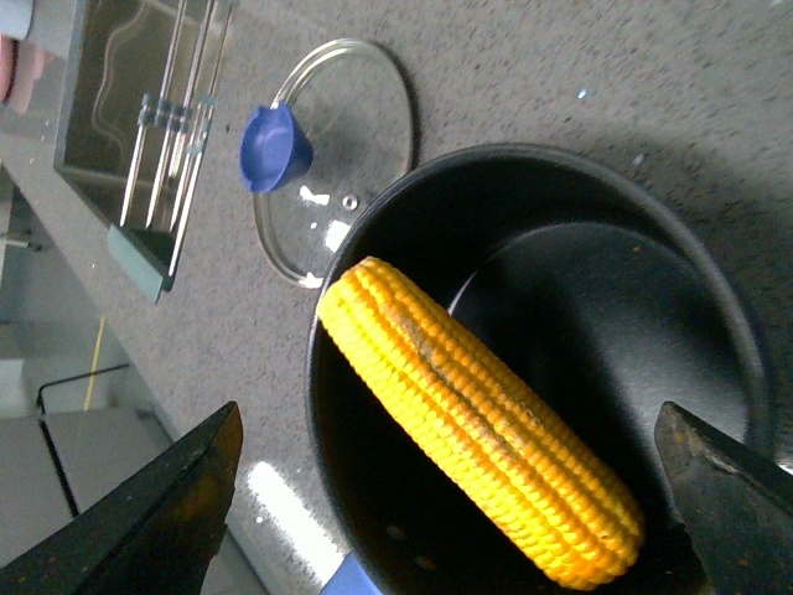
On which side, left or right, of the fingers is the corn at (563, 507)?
right
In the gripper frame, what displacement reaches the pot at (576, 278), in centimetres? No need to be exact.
7 right, then 3 down, then 12 forward
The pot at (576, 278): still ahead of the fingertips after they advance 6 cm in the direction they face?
Yes
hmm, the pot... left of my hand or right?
right
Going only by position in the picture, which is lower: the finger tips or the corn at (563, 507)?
The corn at (563, 507)
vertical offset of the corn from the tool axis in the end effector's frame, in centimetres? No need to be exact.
8 down
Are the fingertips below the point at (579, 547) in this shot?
No
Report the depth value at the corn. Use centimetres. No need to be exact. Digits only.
17
